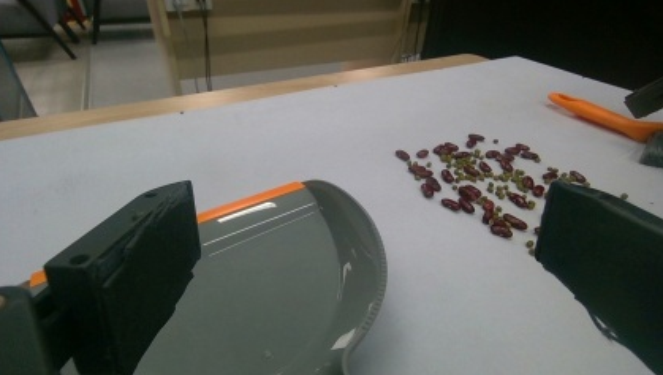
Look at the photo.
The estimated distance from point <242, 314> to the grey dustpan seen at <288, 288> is 3cm.
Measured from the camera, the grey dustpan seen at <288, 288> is 19cm away.
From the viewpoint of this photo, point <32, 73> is 242cm away.
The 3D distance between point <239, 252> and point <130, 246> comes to 15cm.
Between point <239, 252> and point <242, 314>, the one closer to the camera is point <242, 314>.
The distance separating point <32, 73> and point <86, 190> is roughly 302cm.
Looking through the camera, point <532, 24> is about 100cm away.
